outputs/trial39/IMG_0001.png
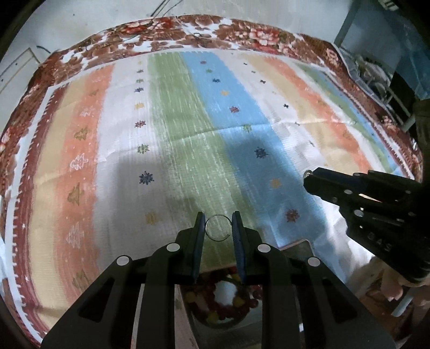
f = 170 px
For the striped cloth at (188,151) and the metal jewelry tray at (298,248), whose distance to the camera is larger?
the striped cloth
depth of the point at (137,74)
about 34.9 cm
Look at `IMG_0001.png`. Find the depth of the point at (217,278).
about 17.1 cm
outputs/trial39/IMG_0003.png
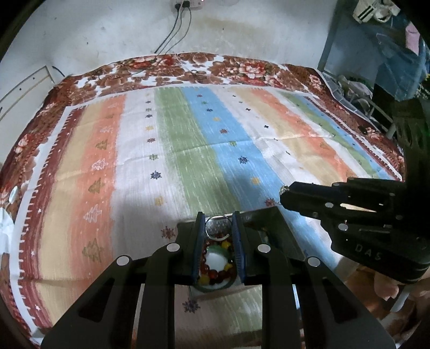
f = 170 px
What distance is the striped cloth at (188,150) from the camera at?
about 36.6 cm
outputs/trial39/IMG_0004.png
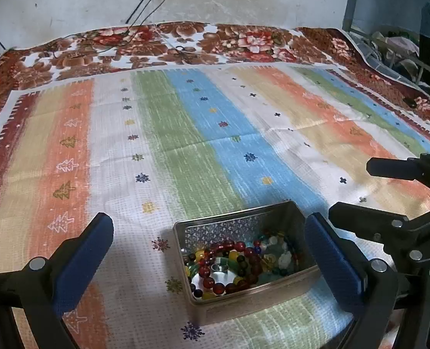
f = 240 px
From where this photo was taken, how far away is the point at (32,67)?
about 63.9 cm
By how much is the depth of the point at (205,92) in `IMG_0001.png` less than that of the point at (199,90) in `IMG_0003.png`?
26.4 cm
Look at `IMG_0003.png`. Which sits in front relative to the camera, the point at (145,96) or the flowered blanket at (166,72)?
the point at (145,96)
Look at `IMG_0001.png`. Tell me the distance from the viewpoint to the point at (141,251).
about 17.7 cm
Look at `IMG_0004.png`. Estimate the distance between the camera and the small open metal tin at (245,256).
about 26.8 cm
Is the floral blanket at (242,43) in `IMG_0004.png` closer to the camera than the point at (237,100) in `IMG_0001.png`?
no
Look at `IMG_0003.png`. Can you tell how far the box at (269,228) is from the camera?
about 23.8 cm
